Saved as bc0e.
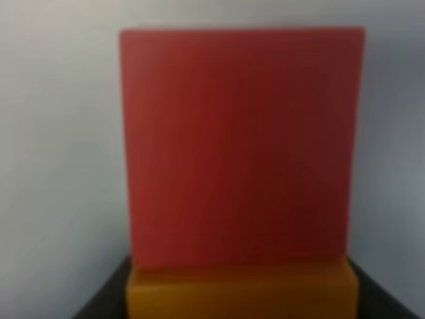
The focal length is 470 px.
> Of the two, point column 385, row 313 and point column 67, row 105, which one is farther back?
point column 67, row 105
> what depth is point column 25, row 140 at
around 0.136 meters
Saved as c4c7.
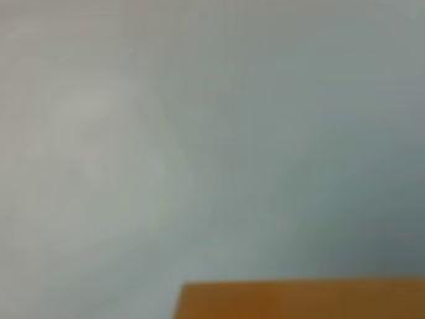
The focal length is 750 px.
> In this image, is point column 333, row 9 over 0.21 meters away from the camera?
yes
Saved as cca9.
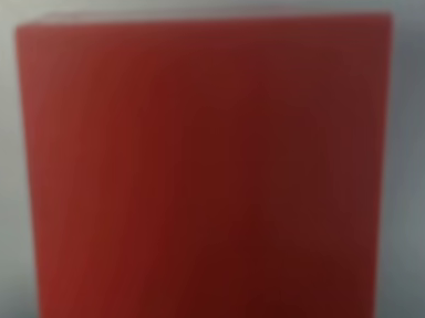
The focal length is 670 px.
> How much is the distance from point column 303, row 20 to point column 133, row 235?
around 0.037 meters
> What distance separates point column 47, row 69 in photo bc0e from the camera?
around 0.132 meters
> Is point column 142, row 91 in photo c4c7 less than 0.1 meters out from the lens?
no
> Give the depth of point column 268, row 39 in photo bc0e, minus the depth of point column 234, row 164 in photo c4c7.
-0.194 meters
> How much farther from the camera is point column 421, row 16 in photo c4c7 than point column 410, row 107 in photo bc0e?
0.145 meters
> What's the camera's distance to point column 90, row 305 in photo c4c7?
around 0.291 meters
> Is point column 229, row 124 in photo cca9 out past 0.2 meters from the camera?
no
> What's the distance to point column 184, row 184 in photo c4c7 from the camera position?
around 0.290 meters
